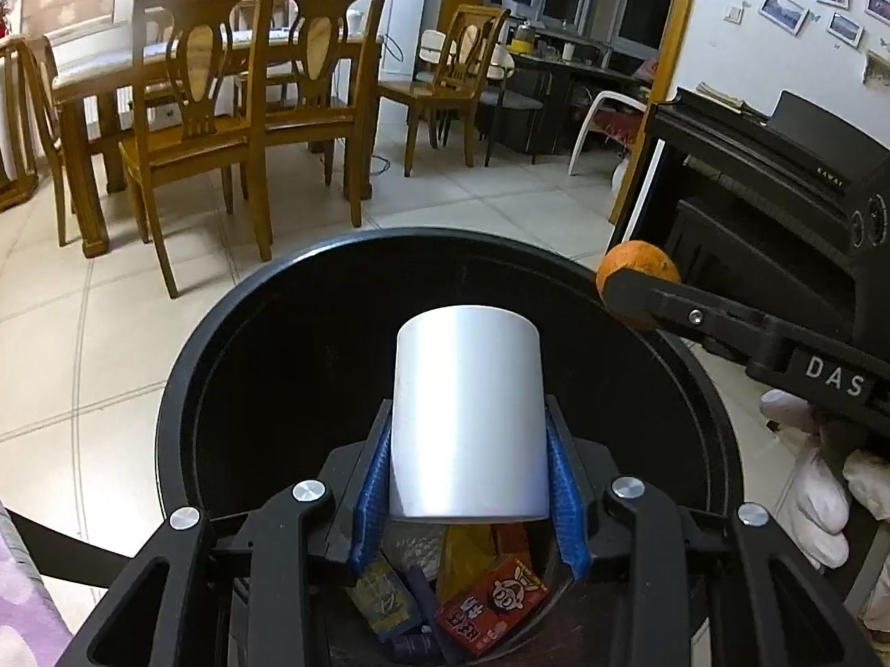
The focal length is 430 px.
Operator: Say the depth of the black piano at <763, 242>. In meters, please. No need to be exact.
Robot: 1.10 m
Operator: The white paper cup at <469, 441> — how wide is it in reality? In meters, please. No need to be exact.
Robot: 0.04 m
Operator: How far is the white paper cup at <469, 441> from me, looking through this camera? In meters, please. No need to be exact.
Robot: 0.09 m
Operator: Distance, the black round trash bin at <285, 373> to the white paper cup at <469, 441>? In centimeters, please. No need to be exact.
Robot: 17 cm
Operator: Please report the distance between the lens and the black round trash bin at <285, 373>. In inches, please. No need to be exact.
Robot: 9 in
